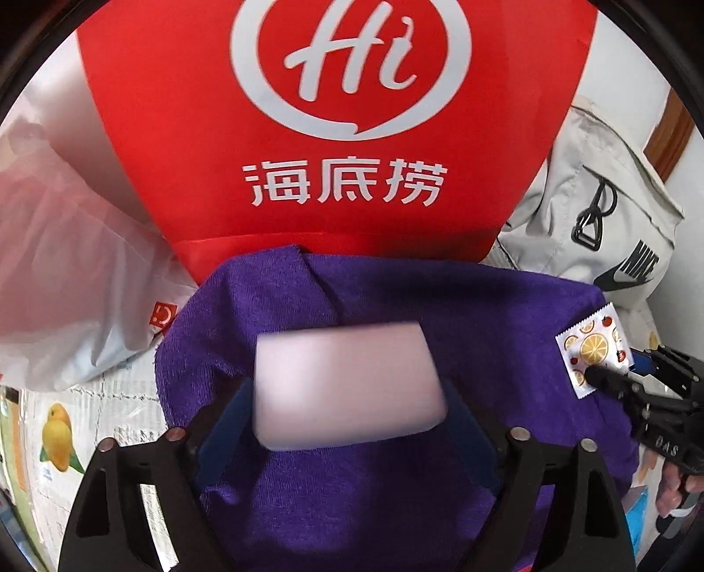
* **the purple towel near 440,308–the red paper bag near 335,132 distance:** 5 inches
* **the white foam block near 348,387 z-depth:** 4 inches
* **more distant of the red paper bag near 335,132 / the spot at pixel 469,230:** the spot at pixel 469,230
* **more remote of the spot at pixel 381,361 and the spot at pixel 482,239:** the spot at pixel 482,239
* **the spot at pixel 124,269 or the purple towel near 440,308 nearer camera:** the spot at pixel 124,269
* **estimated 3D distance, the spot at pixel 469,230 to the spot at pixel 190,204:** 6 inches
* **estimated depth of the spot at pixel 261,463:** 5 inches
